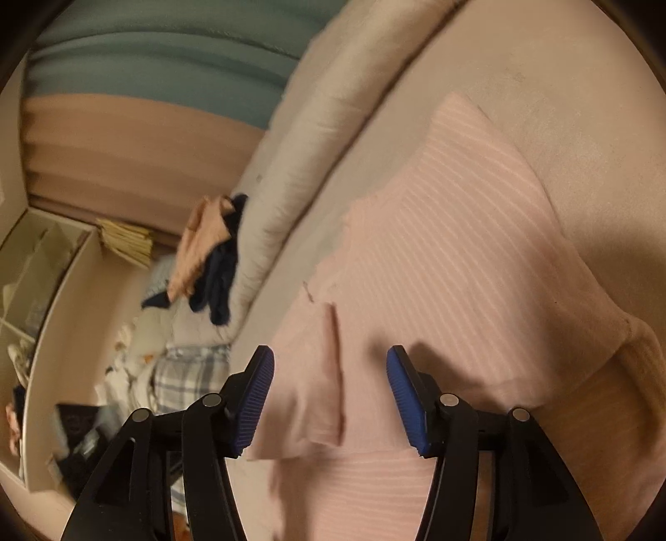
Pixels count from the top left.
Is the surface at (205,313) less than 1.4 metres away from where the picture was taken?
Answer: yes
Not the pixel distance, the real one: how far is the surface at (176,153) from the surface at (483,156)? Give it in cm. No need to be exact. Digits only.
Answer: 104
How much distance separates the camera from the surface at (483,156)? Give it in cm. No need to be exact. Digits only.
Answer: 9
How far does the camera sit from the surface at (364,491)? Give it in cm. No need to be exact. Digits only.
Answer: 10
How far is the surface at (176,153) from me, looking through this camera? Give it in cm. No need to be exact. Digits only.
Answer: 77
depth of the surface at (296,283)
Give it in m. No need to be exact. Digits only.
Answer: 0.28
